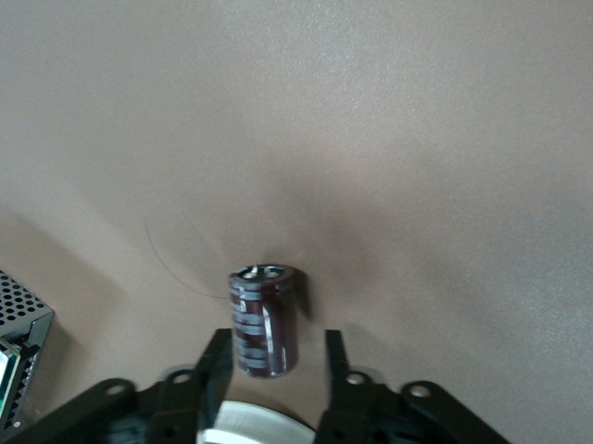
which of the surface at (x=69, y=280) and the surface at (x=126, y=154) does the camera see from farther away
surface at (x=69, y=280)
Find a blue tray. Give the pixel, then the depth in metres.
not found
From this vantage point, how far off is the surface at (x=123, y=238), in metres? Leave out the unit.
0.194
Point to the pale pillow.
can't see any pale pillow
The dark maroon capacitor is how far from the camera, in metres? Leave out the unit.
0.141
